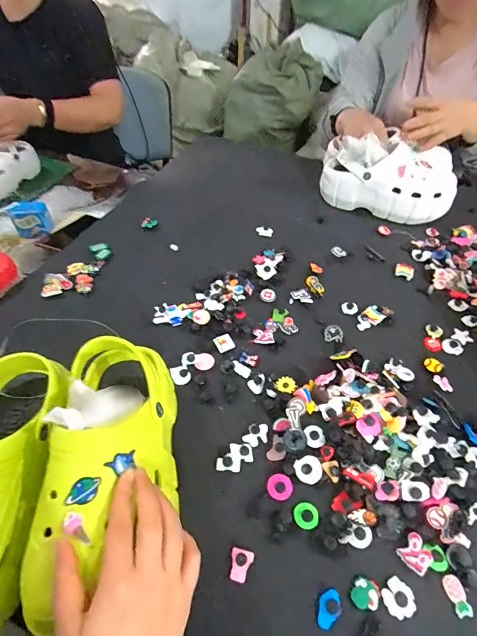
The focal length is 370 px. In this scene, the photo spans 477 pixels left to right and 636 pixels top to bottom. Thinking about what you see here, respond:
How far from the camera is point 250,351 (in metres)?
0.520

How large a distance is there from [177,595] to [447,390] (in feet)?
1.283

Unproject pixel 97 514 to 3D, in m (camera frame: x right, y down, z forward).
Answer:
(-0.115, 0.159, 0.298)

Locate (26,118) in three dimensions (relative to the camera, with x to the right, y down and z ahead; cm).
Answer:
(-50.3, -47.4, 87.5)

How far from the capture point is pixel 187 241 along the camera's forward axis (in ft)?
2.276

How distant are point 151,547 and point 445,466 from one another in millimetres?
321

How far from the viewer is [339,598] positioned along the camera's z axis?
0.331 m

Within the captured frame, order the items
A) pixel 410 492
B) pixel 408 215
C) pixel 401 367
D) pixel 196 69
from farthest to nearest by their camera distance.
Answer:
pixel 196 69
pixel 408 215
pixel 401 367
pixel 410 492

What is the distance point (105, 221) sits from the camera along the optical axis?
755 mm

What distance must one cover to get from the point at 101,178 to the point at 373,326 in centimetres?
86.7

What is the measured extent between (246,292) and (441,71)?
79.8 centimetres

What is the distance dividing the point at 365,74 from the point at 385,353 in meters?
0.787

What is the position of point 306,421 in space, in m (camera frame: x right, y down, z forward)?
(0.084, 0.127, 0.451)

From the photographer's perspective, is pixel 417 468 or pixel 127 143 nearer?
pixel 417 468

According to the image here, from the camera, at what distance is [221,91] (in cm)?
225.8

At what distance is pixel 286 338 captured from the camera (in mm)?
538

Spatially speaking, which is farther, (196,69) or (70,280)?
(196,69)

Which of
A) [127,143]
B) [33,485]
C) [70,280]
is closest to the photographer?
[33,485]

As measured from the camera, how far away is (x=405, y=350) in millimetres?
522

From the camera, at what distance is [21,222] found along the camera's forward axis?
0.778 meters

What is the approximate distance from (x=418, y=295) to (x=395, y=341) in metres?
0.116

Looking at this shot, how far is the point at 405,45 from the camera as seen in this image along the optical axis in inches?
34.48

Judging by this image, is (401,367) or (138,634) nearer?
(138,634)
